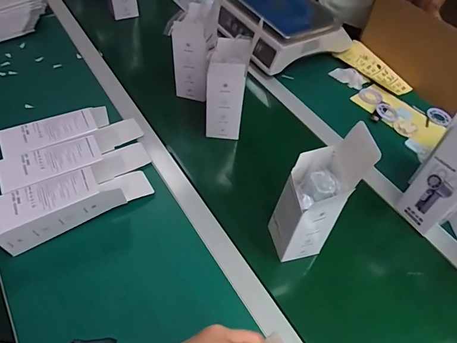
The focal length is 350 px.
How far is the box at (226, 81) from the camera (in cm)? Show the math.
Opposite edges: (232, 38), (217, 138)
Real span: about 20.4 cm
Span in pixels = sqrt((232 - 217)^2 + (138 - 38)^2) = 101 px
Depth = focal length * real span / span in pixels = 350 * 20.4 / 101 = 70.7 cm
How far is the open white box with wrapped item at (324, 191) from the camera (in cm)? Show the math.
Opposite edges: (364, 122), (277, 256)
Real span: about 23.7 cm
Span in pixels = sqrt((364 - 277)^2 + (256 - 122)^2) = 160 px
Depth = focal length * real span / span in pixels = 350 * 23.7 / 160 = 51.8 cm
